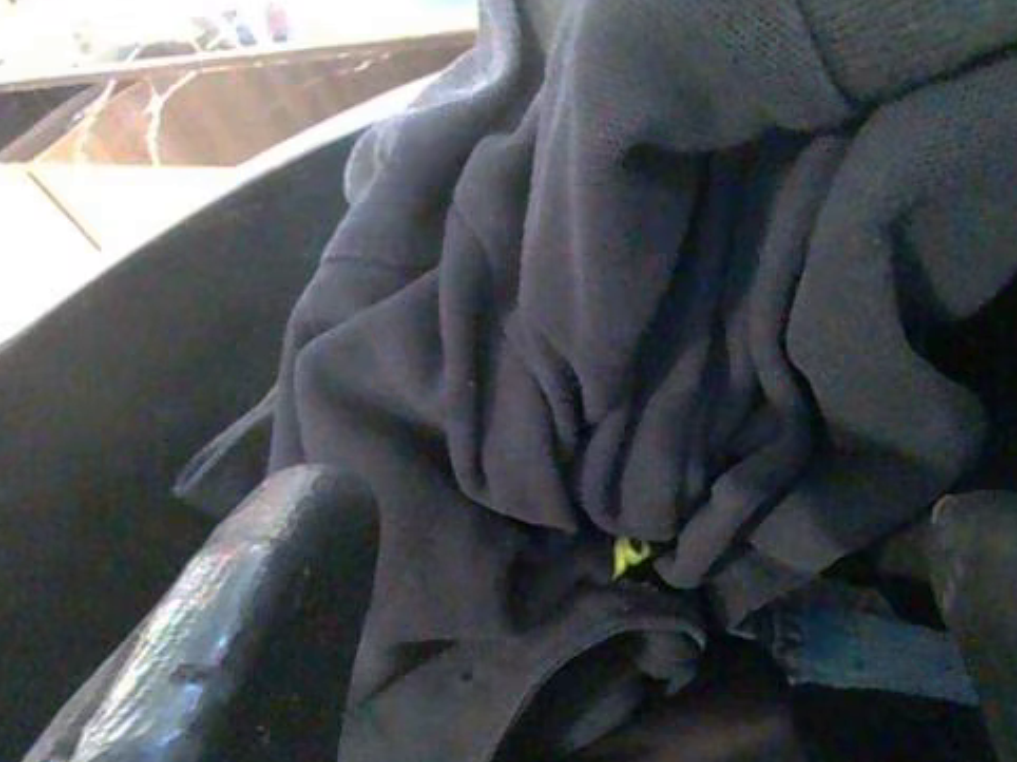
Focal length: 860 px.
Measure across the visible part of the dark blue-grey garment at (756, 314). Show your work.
True span: about 12.1 cm
Endpoints: (406, 114), (977, 441)
Span in pixels = sqrt((977 - 406)^2 + (441 - 114)^2) = 658 px
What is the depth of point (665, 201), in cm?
12.9
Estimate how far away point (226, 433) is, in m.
0.238
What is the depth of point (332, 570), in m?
0.083
